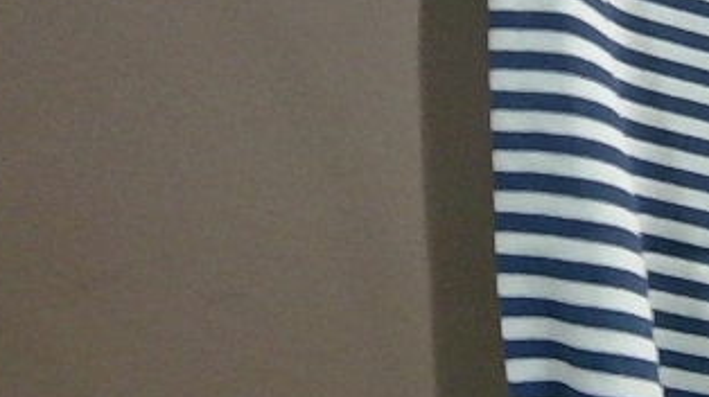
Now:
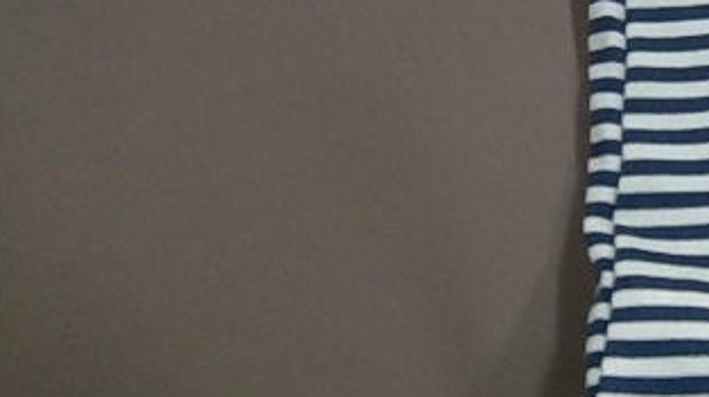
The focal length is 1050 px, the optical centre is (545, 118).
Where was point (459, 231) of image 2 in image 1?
out of view
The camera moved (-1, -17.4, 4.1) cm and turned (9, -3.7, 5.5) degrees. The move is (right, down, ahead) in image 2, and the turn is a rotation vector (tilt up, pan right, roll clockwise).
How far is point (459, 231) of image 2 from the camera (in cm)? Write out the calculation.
In image 1: out of view, so can't triangulate
Depth ≈ 19.6 cm
